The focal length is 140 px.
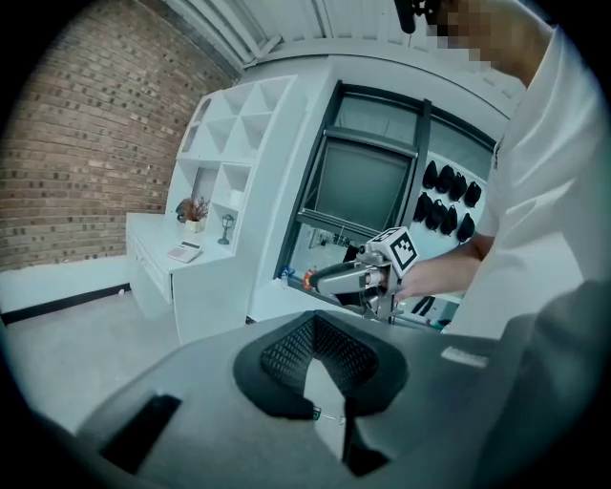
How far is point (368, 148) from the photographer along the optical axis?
1.153 metres

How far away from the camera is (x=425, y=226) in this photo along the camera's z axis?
1079 millimetres

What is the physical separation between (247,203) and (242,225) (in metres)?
0.125

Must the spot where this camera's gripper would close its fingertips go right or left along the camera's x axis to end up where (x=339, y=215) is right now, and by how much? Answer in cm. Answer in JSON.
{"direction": "right", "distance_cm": 28.7}

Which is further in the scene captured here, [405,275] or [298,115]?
[298,115]

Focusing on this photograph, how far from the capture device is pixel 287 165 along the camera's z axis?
0.969 metres

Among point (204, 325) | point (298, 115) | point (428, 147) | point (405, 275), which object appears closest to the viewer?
point (405, 275)

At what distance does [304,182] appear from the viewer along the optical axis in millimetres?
1235

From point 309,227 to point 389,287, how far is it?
125.6 centimetres

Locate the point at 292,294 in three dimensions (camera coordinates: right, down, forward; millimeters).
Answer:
(-147, 484, 1295)

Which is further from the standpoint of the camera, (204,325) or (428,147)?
(428,147)

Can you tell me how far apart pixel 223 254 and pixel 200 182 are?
1.050 meters

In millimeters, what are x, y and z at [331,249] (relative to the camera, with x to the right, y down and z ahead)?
(230, 68, 1405)

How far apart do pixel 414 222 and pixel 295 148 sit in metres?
1.166

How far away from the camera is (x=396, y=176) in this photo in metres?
1.142

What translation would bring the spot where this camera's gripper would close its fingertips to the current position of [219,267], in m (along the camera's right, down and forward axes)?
(-0.471, 0.077, 0.564)

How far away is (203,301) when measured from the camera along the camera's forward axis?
616mm

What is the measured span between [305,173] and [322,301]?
47.07 inches

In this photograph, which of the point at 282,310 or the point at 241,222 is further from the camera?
the point at 282,310

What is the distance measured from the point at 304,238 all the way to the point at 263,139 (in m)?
0.974

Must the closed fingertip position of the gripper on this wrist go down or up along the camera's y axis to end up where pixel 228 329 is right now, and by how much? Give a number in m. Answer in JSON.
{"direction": "down", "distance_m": 0.580}

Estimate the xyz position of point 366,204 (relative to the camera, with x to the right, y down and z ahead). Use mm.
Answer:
(537, -354, 1265)

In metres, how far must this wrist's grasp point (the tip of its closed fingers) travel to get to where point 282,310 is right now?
1.148

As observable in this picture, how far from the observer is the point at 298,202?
126.8 cm

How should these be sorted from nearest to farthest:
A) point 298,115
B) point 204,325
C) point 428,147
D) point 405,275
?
point 405,275
point 204,325
point 298,115
point 428,147

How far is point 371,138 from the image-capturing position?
1058 millimetres

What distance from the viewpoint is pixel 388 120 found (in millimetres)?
1151
